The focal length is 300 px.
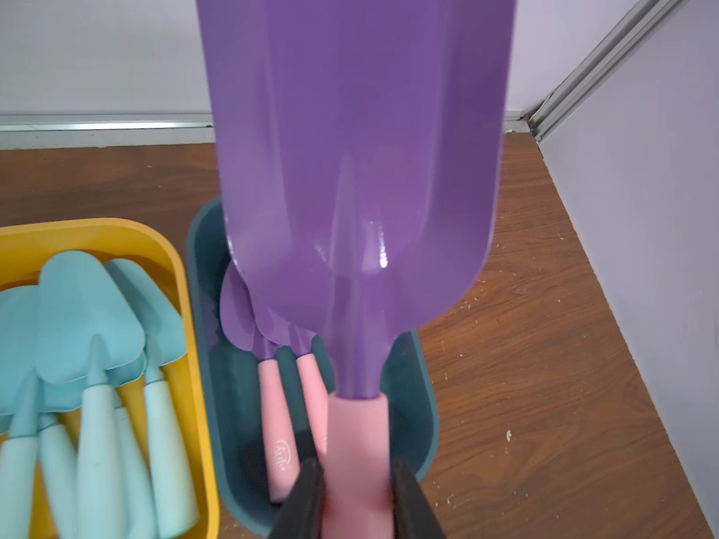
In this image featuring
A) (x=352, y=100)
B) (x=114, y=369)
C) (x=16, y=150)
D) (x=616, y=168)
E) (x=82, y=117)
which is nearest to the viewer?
(x=352, y=100)

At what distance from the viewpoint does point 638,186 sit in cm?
44.3

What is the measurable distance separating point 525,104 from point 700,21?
0.601 ft

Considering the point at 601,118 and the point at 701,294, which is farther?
the point at 601,118

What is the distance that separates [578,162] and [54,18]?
0.637 m

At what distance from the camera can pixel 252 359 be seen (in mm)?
248

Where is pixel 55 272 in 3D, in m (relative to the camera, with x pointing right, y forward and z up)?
(-0.203, 0.199, -0.002)

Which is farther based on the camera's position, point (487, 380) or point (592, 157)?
point (592, 157)

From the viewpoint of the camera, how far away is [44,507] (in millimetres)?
183

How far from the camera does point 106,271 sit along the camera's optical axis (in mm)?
209

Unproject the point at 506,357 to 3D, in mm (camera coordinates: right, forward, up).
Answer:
(165, 340, -93)

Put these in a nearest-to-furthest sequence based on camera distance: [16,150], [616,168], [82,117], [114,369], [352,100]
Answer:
[352,100], [114,369], [16,150], [82,117], [616,168]

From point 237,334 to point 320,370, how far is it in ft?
0.253

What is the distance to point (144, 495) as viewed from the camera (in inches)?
7.27

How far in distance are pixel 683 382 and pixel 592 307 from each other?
162 millimetres

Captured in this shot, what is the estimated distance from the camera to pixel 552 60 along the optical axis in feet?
1.477

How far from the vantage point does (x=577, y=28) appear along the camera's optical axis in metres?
0.412

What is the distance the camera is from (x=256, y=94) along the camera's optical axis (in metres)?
0.087

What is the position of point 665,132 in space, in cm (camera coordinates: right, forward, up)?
(39.2, 41.4, 16.4)

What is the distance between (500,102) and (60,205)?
356 millimetres

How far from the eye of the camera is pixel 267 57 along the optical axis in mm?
84

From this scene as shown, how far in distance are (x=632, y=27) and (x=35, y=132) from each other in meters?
0.692

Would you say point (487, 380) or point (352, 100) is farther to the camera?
point (487, 380)
